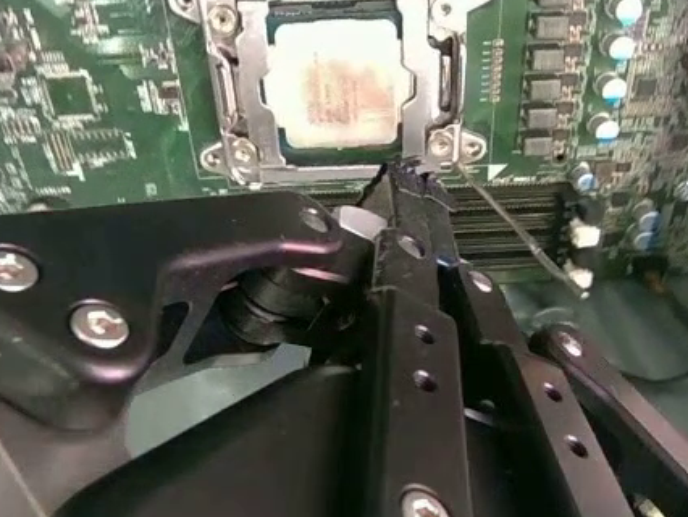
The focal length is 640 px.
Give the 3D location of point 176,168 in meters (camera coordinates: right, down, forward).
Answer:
(-0.061, -0.033, 0.235)

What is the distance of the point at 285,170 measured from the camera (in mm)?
232

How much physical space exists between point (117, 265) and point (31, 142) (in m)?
0.177

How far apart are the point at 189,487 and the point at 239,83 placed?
6.62 inches

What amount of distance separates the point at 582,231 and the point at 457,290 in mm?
127

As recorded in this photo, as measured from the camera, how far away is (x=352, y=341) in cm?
9.5

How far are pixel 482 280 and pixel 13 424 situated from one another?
0.086 metres

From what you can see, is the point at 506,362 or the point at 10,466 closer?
the point at 10,466

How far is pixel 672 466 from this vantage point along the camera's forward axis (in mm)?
94

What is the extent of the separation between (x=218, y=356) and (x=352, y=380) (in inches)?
1.09

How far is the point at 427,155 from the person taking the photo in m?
0.225

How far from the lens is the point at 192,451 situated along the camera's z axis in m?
0.067

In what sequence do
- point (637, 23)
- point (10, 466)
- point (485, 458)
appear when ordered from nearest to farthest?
point (10, 466)
point (485, 458)
point (637, 23)

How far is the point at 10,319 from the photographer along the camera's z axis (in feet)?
0.216

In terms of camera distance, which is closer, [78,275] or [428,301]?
[78,275]

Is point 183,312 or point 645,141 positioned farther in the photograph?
point 645,141

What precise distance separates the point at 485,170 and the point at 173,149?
113 millimetres

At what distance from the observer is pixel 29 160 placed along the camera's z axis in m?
0.234

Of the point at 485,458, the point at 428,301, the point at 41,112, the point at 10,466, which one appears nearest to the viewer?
the point at 10,466

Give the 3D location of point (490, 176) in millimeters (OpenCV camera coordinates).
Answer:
(54, -30, 235)

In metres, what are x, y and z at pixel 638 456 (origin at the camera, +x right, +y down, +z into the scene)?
(0.045, 0.030, 0.098)

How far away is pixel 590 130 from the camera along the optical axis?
221 mm

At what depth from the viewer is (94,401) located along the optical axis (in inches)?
2.65
